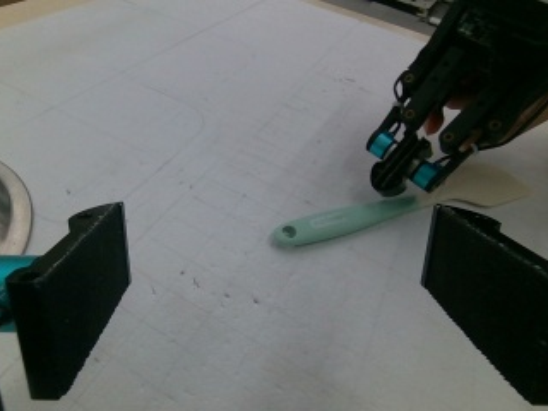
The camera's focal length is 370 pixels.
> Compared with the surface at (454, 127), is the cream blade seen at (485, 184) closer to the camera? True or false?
False
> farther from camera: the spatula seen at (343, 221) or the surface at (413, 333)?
The spatula seen at (343, 221)
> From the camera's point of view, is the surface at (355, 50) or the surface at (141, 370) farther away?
The surface at (355, 50)
